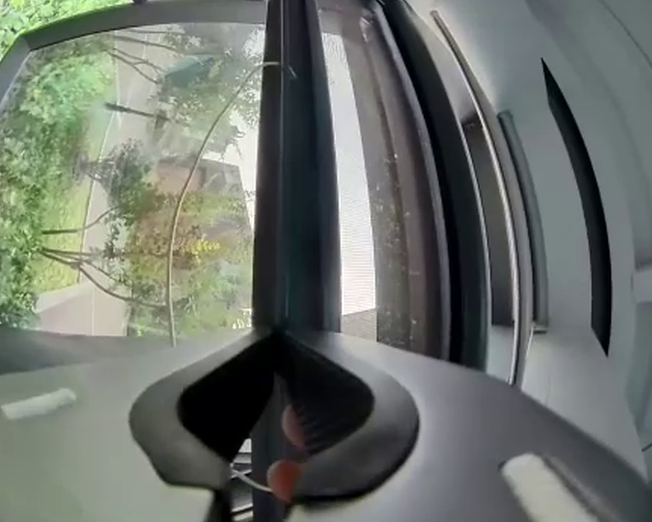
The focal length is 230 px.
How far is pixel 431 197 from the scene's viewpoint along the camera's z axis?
26.3 cm

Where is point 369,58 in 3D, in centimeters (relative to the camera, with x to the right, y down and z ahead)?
(9.0, -32.6, 29.3)

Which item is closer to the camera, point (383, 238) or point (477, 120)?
point (383, 238)

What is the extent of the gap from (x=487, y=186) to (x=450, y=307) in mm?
808

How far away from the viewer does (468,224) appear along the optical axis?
0.256 m

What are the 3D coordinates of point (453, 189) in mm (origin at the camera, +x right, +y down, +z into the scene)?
(155, -79, 259)

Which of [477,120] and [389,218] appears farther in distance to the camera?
[477,120]

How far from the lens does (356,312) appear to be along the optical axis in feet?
0.971

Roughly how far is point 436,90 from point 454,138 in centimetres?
8.1

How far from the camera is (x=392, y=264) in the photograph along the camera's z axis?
29.3 centimetres

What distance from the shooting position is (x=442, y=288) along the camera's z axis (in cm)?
26.1

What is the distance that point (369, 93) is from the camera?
29.9 centimetres

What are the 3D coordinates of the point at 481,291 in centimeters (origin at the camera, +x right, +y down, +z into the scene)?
(17.9, 4.0, 25.4)

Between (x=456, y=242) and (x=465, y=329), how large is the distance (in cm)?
9.8

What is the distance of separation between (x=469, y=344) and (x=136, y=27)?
736mm

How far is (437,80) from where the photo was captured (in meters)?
0.263

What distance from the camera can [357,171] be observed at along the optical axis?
312 millimetres

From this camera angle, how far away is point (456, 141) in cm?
26.1

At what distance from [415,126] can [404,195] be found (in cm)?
9.5

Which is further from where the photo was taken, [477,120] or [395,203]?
[477,120]

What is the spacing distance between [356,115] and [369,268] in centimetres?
23.2
